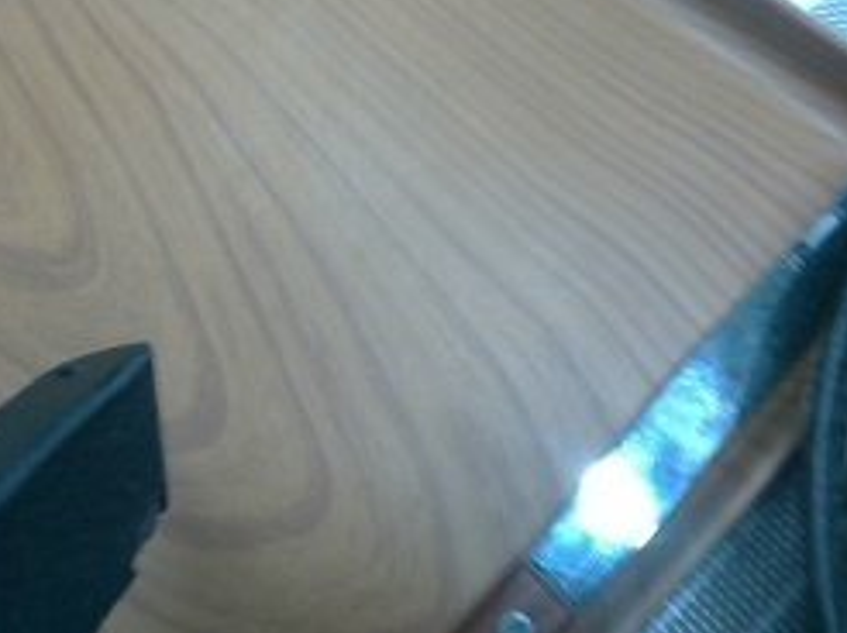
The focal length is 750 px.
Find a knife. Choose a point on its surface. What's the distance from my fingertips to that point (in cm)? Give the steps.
Where the fingertips would meet: at (491, 373), depth ≈ 11.2 cm
Knife: at (638, 479), depth ≈ 14.0 cm
Ahead = object depth - fingertip depth = 14.0 - 11.2 = 2.8 cm
Right of the fingertips ≈ 3.0 cm
Down from the fingertips ≈ 2.2 cm
Total distance = sqrt(ahead^2 + right^2 + down^2) = sqrt(2.8^2 + 3.0^2 + 2.2^2) = 4.7 cm
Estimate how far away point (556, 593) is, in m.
0.133
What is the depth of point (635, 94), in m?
0.163
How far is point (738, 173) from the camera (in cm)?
15.7
